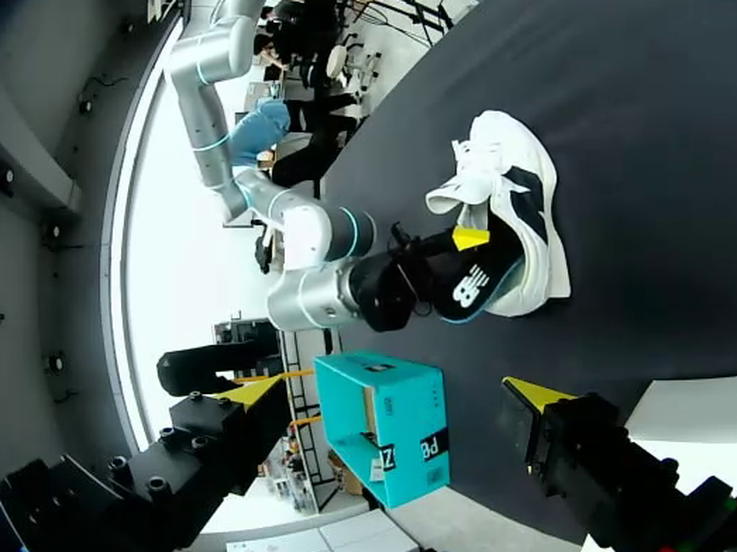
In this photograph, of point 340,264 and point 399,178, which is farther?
point 399,178

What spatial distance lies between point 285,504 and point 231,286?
2.60 m

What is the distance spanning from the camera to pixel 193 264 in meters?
2.82

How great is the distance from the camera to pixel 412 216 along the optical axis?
0.63 m

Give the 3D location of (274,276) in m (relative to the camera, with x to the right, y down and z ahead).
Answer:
(-1.051, 0.011, 3.200)

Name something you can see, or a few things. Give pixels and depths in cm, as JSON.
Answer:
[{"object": "teal box", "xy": [385, 424], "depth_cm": 48.6}, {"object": "shoe", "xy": [510, 200], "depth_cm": 30.3}]

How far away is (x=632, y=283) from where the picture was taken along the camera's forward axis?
234 millimetres

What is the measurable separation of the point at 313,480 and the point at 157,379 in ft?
7.44

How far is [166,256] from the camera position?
268.9 centimetres

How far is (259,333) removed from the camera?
2680mm

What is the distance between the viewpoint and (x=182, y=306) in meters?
2.72

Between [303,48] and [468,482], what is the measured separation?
143.04 inches

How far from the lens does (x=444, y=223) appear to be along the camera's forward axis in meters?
0.53

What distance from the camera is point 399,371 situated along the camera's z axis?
23.33 inches

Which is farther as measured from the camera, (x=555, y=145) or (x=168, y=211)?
(x=168, y=211)

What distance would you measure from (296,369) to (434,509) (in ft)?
6.98

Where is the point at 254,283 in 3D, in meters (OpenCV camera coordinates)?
(-1.250, 0.088, 3.092)

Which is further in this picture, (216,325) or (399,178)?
(216,325)
